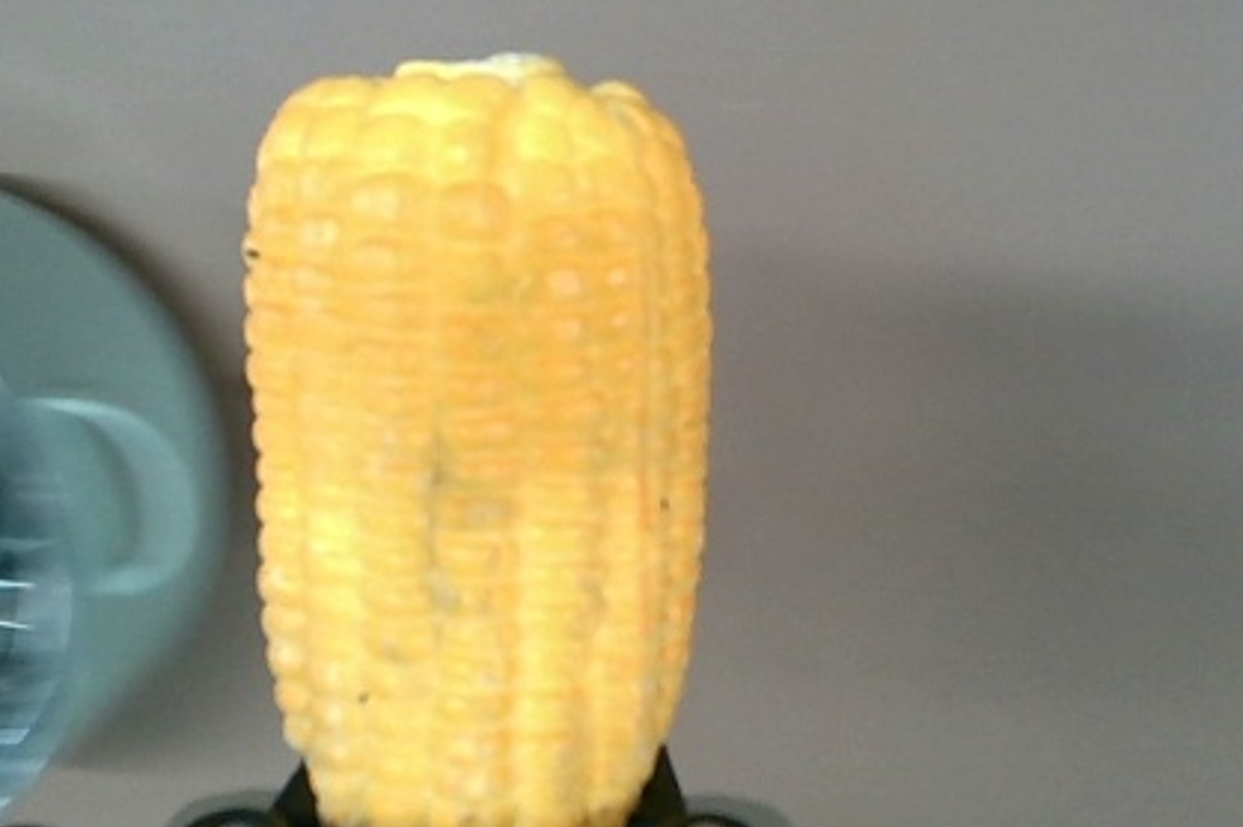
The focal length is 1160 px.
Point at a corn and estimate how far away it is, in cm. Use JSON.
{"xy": [477, 328], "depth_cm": 10.9}
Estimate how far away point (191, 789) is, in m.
0.541
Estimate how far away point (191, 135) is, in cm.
47.2
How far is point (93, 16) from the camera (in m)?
0.466
